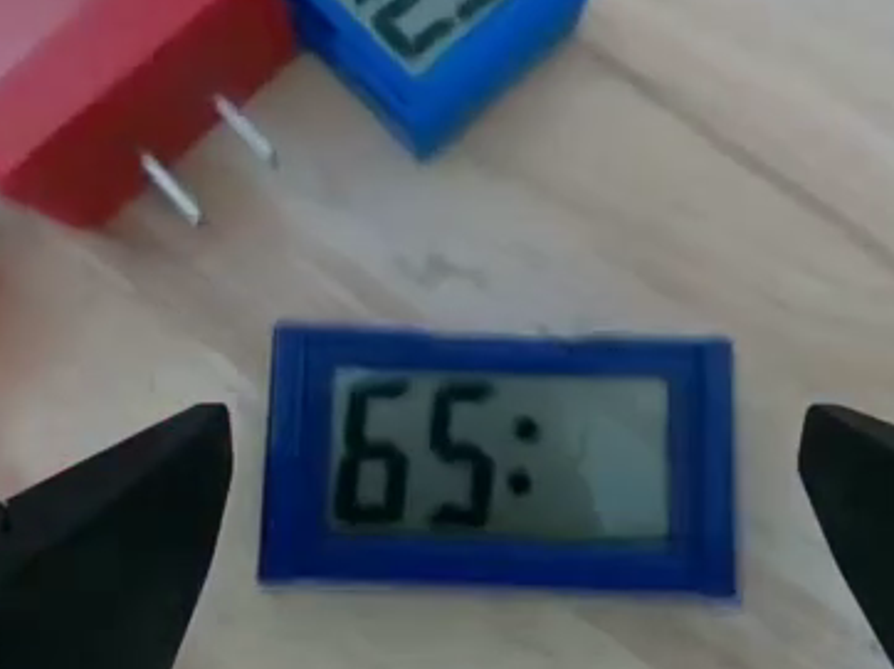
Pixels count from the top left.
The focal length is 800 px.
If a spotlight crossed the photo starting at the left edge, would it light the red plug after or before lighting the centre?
before
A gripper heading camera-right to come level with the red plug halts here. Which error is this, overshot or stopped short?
overshot
